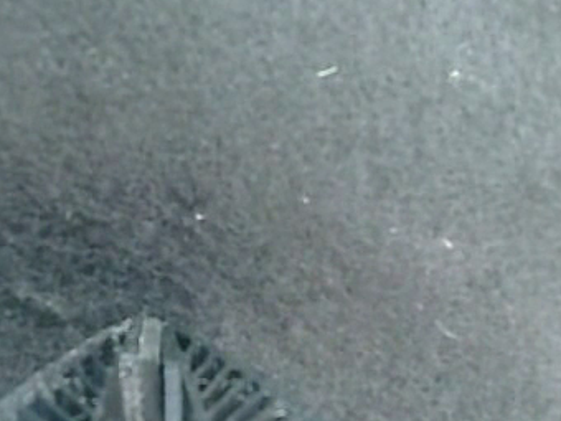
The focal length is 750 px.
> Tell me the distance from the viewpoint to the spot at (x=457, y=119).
13.9 cm.
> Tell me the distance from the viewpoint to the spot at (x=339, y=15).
12.1 cm.
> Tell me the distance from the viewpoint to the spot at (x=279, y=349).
13.6 cm.
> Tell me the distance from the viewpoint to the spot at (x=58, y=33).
12.0 cm.
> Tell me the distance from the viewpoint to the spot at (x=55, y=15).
12.0 cm.
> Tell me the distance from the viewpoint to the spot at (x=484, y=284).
14.5 cm.
